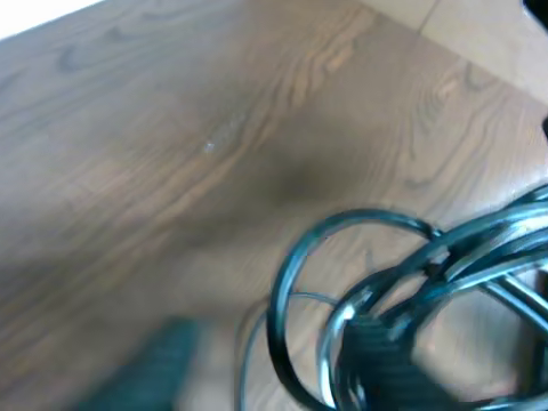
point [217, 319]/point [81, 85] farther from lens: point [81, 85]
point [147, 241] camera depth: 14.3 inches
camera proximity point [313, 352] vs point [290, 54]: point [313, 352]
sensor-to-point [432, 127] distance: 23.1 inches
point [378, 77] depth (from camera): 24.8 inches
